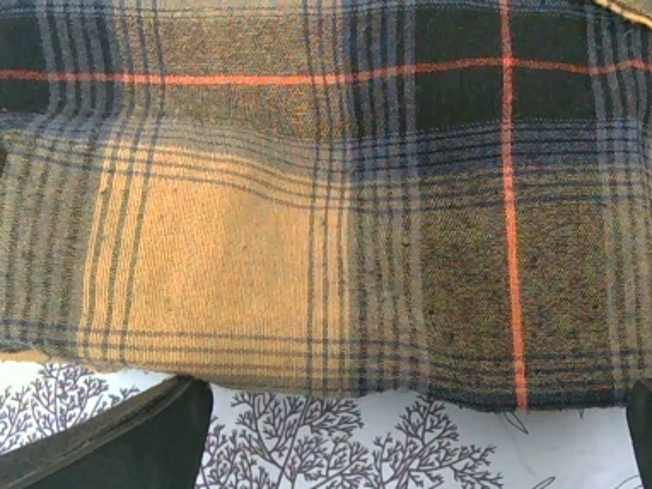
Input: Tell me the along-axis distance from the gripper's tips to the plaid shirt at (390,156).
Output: 4.9 cm
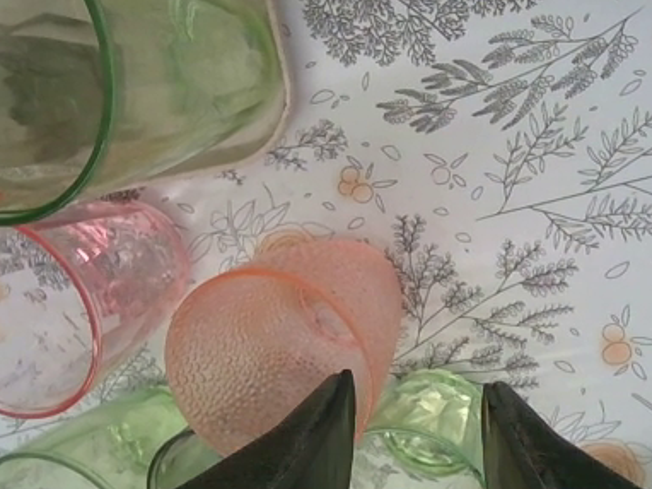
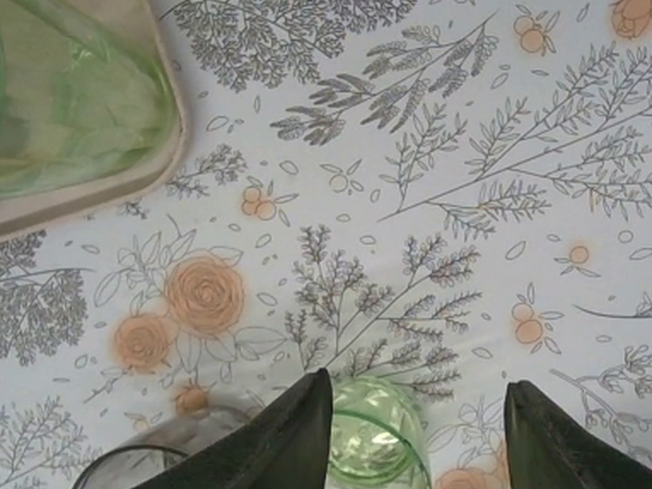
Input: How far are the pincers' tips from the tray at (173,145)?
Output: 21.6 cm
